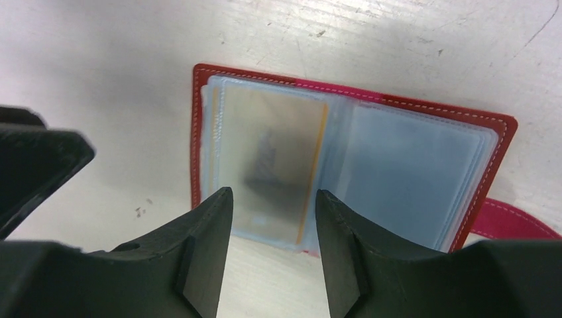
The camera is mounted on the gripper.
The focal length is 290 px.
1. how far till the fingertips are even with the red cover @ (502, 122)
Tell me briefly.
Something like 1.4 cm.
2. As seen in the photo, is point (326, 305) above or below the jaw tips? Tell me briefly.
In the photo, point (326, 305) is below the jaw tips.
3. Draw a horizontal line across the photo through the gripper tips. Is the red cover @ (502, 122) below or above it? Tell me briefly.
The red cover @ (502, 122) appears above the gripper tips in the photo.
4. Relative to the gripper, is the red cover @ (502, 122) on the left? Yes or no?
No
